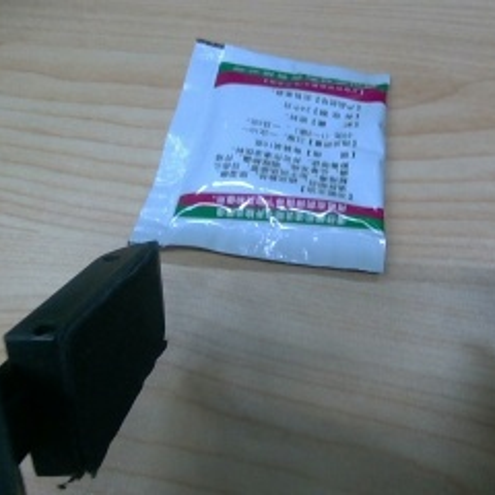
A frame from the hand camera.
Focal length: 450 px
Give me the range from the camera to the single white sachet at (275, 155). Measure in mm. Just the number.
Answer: 135
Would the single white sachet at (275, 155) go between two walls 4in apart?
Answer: yes
